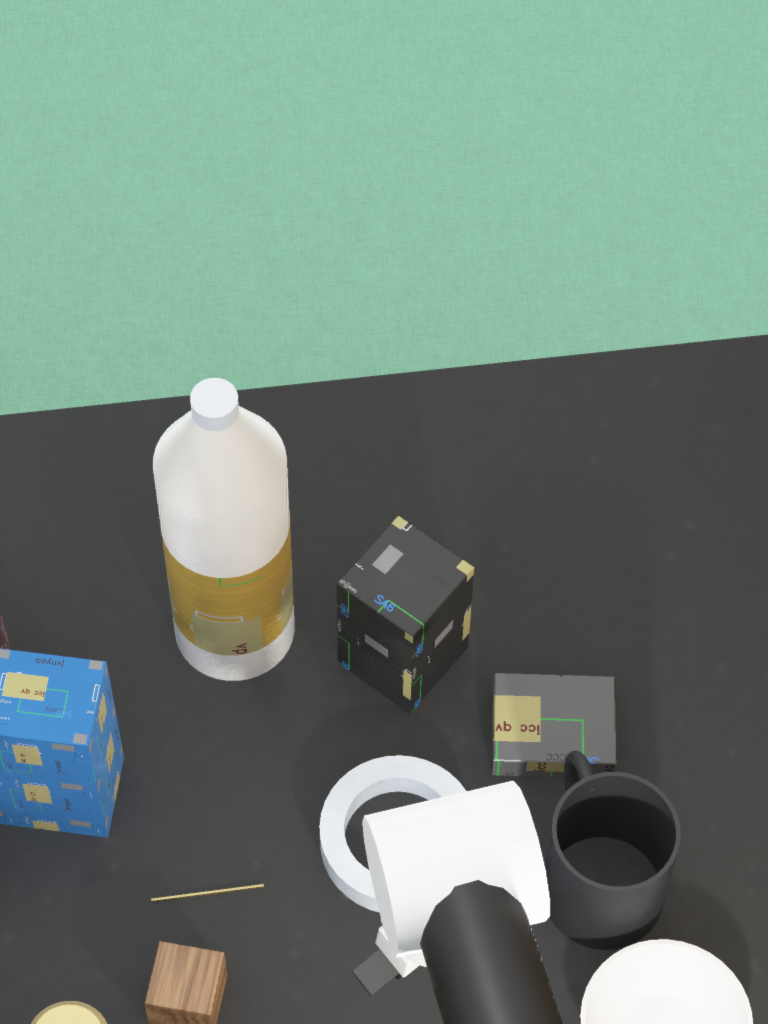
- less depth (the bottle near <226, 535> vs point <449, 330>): the bottle near <226, 535>
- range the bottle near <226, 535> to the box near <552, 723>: 0.3 meters
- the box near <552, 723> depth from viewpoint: 1.8 meters
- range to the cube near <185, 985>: 1.7 meters
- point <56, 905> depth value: 1.8 meters
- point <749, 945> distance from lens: 1.8 meters
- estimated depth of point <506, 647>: 1.9 meters
